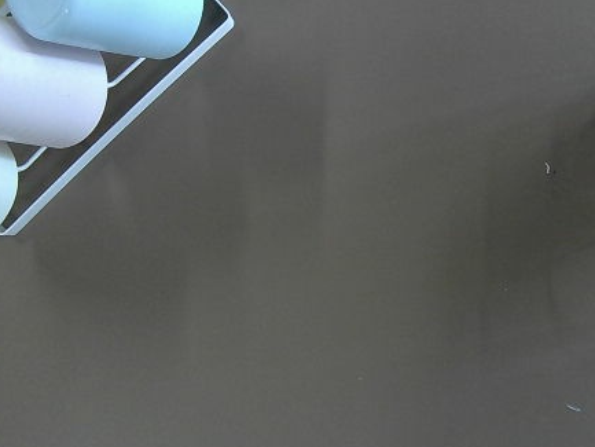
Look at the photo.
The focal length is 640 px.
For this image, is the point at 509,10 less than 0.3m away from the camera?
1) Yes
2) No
2)
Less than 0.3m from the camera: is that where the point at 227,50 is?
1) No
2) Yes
1)
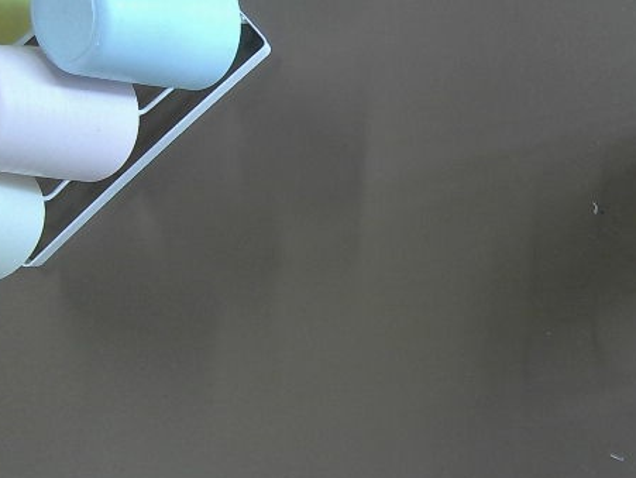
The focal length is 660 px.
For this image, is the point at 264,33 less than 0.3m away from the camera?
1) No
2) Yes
1)
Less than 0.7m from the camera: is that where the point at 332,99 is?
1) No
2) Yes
2)
